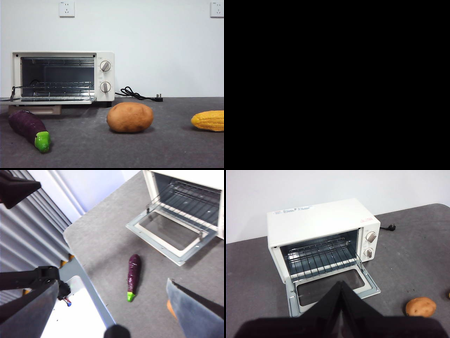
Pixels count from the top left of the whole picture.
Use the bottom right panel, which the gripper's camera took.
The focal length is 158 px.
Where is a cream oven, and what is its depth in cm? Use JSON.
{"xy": [320, 236], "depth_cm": 48.5}
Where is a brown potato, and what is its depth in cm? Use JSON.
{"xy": [421, 306], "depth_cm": 46.5}
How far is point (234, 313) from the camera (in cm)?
51.7
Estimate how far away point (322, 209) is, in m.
0.59
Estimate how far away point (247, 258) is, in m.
0.70
